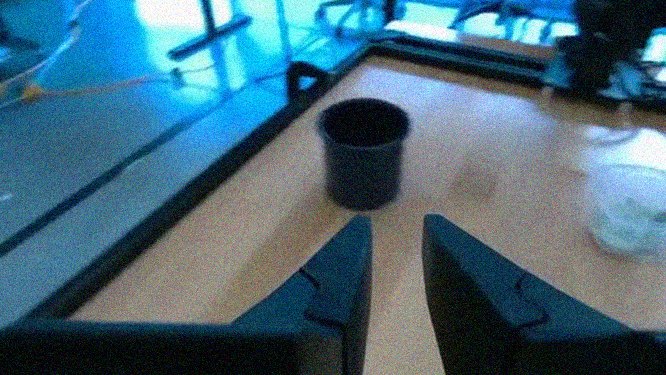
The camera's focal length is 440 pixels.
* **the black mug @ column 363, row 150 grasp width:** 81 millimeters
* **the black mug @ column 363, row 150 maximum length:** 129 millimeters
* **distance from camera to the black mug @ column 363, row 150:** 432 millimeters
